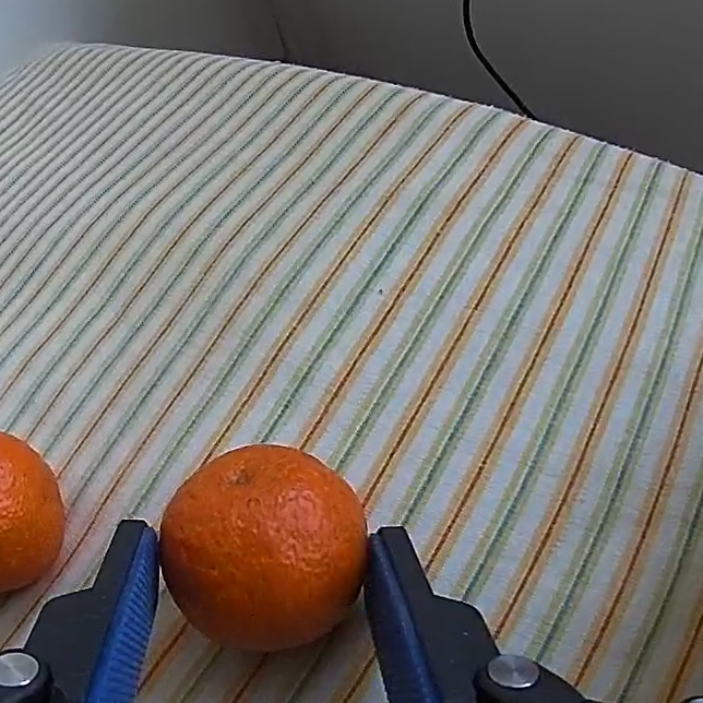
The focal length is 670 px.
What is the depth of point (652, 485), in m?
0.12
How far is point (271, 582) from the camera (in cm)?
10.5
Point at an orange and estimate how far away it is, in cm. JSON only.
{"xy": [263, 543], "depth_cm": 10.7}
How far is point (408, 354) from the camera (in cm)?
15.7
